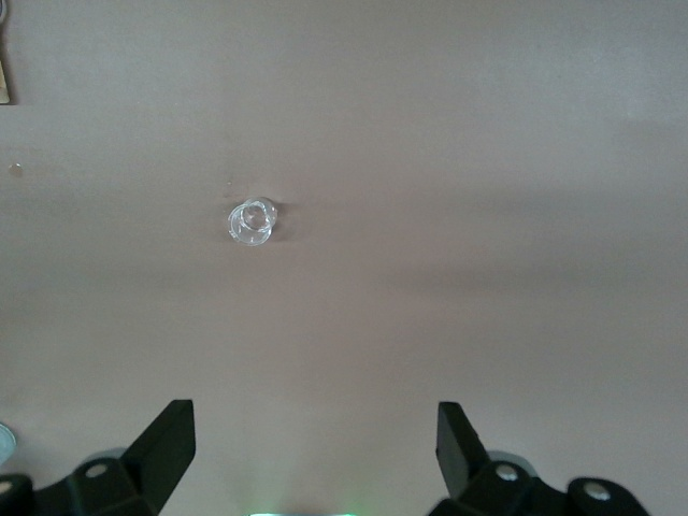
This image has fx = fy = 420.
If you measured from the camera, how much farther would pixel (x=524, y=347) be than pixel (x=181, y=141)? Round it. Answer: Roughly 10 centimeters
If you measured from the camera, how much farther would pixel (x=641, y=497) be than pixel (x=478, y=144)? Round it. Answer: Roughly 19 centimeters
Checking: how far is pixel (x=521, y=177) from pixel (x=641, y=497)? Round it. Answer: Roughly 60 centimeters
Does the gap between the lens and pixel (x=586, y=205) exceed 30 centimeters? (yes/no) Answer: Yes
